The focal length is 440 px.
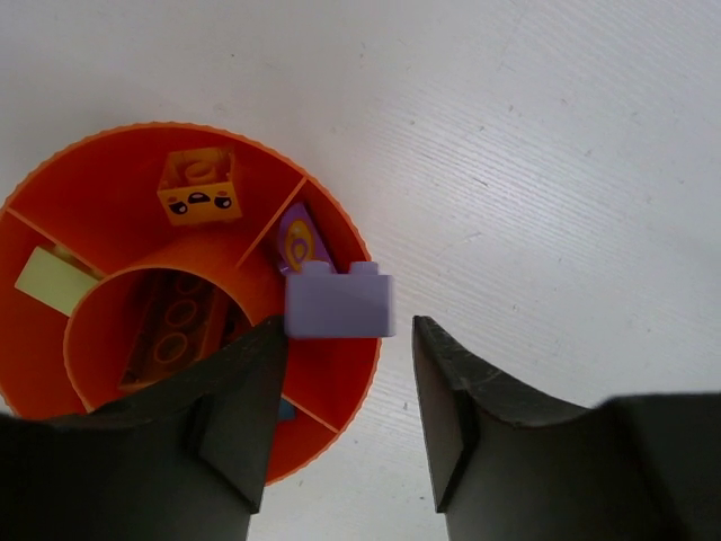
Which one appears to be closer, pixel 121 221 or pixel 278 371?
pixel 278 371

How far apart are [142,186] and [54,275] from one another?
0.055 meters

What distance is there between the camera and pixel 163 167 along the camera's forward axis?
0.194 meters

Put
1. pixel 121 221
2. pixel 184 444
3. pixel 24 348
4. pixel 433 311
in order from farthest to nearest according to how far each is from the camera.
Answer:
pixel 433 311 → pixel 121 221 → pixel 24 348 → pixel 184 444

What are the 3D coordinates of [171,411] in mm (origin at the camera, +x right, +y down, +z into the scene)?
(-31, 22, 71)

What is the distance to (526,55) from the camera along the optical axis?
0.244 metres

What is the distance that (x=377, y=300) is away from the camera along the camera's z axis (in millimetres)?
128

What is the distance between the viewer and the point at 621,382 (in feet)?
0.985

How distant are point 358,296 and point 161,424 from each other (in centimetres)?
7.3

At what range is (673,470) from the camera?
0.031 metres

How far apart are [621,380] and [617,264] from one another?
0.083 metres

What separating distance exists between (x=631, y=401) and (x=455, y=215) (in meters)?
0.234

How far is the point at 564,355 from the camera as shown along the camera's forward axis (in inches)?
11.47

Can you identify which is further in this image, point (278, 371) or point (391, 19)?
point (391, 19)

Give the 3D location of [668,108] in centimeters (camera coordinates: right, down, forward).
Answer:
(18.1, -10.0, 25.9)

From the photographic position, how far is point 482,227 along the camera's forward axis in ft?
0.871

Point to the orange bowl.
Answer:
(203, 133)

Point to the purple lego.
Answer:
(338, 302)

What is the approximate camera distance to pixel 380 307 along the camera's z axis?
0.128m
